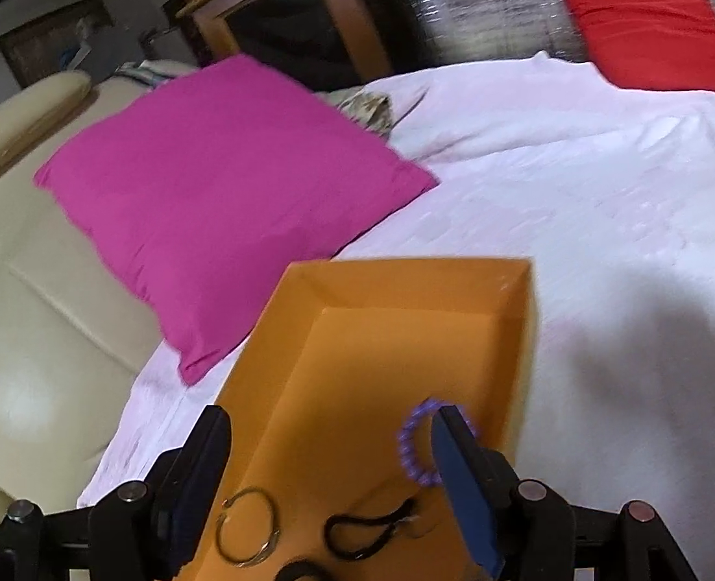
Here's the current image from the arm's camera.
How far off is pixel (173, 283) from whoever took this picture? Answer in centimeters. Around 36.7 centimeters.
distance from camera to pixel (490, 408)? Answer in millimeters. Its depth is about 242 millimeters.
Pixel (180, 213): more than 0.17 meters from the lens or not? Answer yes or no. yes
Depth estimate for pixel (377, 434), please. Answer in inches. 10.4 inches or so.
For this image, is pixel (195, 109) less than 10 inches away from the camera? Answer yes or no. no
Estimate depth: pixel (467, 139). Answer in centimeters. Somewhere near 56.0 centimeters.
